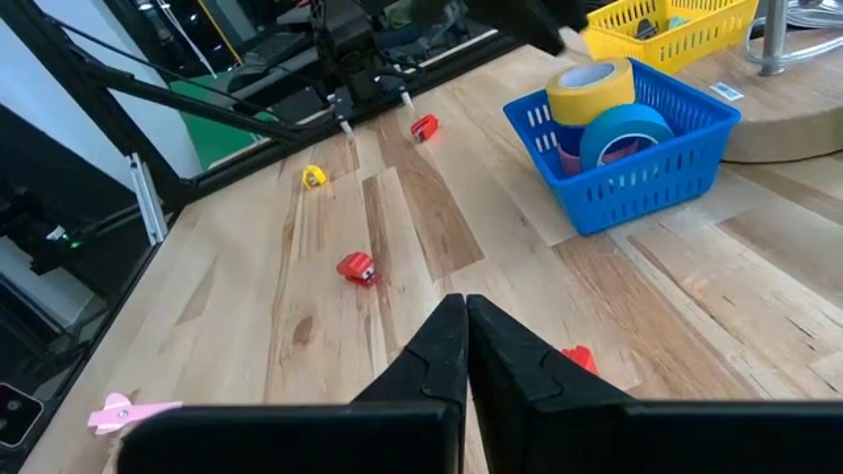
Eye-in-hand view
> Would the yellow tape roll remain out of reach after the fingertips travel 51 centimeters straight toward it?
nope
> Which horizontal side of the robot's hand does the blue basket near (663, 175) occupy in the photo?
right
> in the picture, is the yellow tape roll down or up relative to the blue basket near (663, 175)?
up
